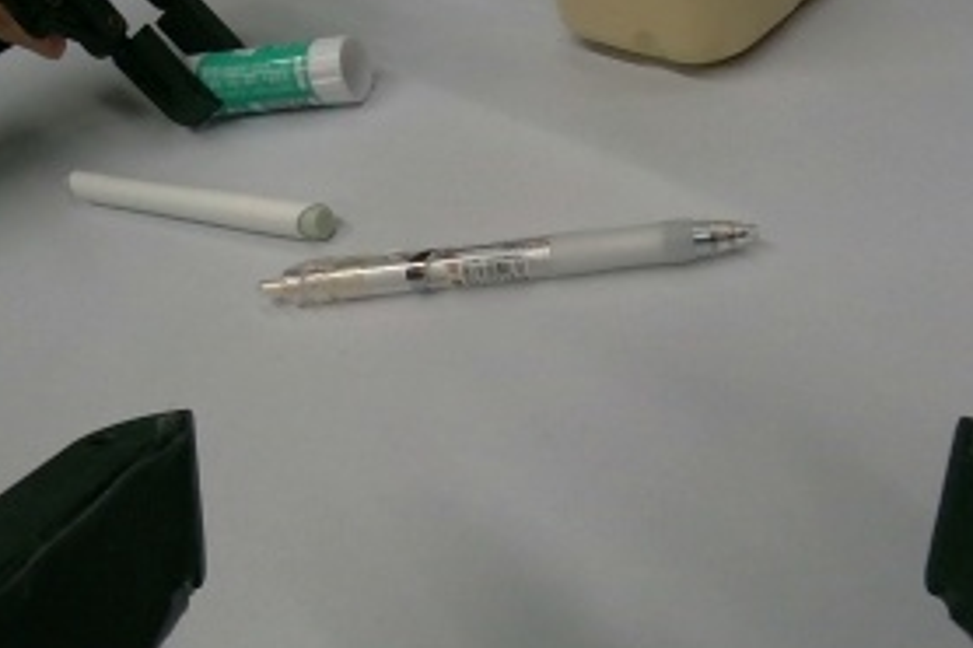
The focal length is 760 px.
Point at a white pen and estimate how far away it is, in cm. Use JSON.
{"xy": [673, 243], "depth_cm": 19.9}
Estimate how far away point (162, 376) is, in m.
0.240
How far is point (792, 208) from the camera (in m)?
0.202
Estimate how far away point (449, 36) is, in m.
0.315
